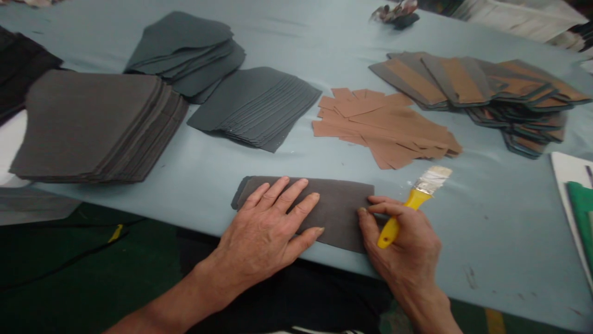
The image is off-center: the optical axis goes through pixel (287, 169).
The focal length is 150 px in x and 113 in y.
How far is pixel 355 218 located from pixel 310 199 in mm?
88

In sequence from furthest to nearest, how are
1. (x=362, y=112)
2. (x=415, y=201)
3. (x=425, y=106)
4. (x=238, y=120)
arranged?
(x=425, y=106) > (x=362, y=112) > (x=238, y=120) > (x=415, y=201)

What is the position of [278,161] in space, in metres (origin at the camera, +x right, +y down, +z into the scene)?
(-0.016, -0.018, 0.253)

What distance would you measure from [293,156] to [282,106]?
131 millimetres

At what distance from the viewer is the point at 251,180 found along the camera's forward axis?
0.764 ft

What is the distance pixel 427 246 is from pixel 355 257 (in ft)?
0.300

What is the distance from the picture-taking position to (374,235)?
19.3 cm

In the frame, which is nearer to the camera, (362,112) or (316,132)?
(316,132)

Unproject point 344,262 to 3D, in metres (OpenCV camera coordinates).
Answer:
(0.080, 0.172, 0.204)

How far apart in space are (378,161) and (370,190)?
82mm

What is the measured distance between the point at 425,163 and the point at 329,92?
28.3 centimetres

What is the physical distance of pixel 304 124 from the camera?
294 millimetres

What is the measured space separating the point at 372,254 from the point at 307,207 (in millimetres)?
113

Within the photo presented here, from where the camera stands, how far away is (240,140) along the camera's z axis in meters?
0.248

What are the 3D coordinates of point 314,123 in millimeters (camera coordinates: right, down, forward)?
(56, -122, 297)

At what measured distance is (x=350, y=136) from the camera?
11.56 inches

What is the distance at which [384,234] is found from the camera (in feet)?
0.617

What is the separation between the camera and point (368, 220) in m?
0.203

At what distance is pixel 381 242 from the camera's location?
185 millimetres

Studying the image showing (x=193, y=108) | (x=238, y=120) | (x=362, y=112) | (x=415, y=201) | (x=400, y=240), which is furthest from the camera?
(x=362, y=112)

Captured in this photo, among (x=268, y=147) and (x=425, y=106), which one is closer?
(x=268, y=147)

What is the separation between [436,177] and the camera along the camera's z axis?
0.646ft

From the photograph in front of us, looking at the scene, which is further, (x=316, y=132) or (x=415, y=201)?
(x=316, y=132)
